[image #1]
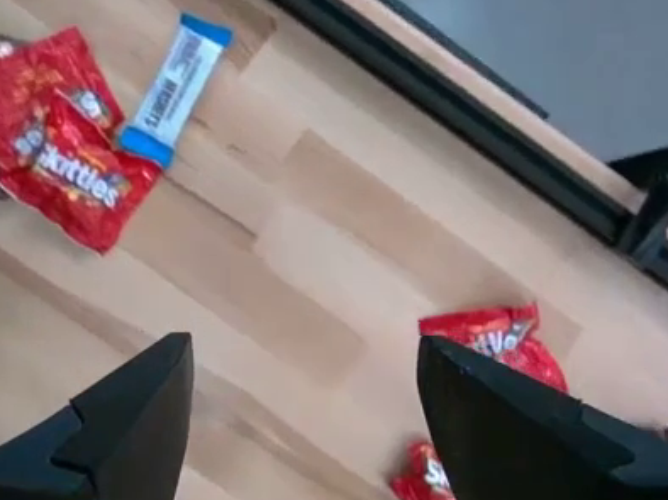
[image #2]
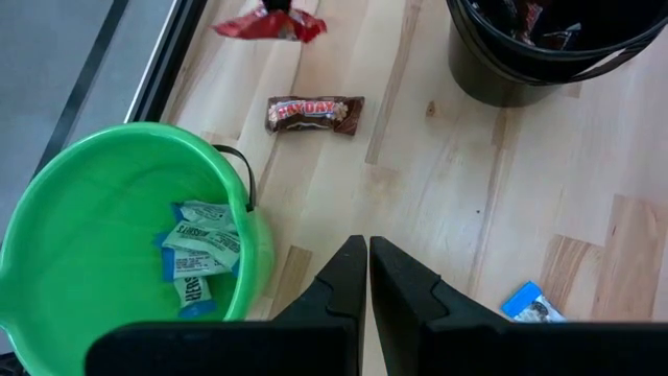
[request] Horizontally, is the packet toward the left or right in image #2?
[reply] Left.
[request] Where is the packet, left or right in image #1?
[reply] Left.
